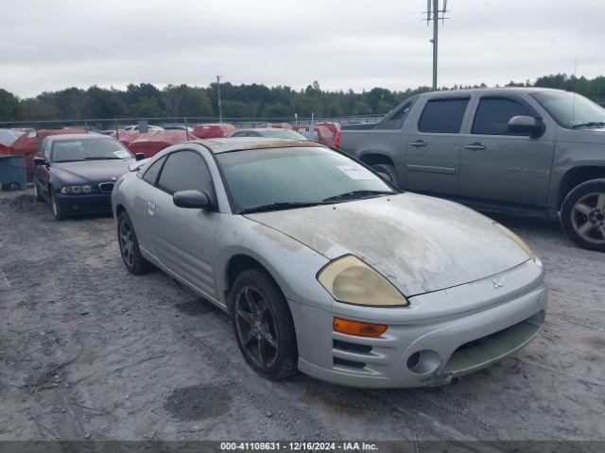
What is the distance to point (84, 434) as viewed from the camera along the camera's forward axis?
9.04 feet

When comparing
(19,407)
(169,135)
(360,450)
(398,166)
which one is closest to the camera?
(360,450)

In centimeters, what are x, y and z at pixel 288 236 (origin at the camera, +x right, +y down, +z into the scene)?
(-8, 6, 309)

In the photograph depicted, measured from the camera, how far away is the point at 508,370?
320 cm

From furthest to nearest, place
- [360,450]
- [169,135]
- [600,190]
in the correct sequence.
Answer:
[169,135], [600,190], [360,450]

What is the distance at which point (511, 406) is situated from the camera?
2838 mm

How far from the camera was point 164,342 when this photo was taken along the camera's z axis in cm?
383

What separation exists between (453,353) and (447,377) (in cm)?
13

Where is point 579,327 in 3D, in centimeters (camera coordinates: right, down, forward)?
(205, 74, 381)

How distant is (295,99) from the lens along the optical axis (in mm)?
78812

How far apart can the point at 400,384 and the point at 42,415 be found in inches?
79.9

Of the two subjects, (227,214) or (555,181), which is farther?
(555,181)

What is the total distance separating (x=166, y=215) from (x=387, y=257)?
2.18 m

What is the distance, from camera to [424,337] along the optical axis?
2.57 metres

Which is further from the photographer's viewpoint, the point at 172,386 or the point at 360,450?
the point at 172,386

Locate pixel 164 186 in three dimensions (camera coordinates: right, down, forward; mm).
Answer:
(-1239, -362, 4641)

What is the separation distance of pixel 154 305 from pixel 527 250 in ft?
10.1

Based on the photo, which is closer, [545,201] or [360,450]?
[360,450]

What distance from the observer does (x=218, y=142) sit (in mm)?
4535

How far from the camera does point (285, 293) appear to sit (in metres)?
2.86

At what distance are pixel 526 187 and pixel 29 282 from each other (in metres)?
5.67

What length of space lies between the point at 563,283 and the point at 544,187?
1.65 meters

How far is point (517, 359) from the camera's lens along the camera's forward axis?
3336mm
